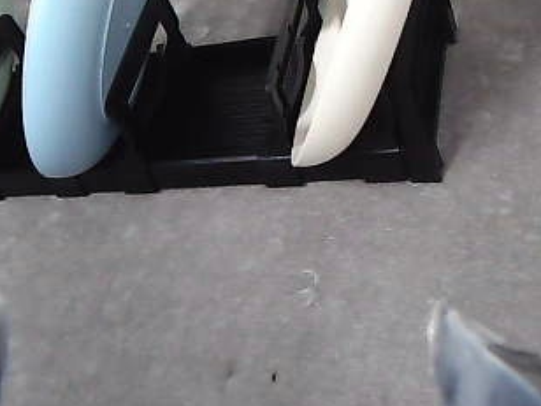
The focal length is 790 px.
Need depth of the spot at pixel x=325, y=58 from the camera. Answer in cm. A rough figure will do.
35 cm.
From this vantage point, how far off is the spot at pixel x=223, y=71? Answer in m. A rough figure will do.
0.54 m.
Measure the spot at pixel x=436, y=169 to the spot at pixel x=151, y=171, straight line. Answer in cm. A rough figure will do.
18 cm.
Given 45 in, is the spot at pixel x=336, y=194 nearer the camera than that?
Yes.
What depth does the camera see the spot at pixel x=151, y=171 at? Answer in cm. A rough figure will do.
50 cm.
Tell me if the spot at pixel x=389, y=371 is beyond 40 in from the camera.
No.
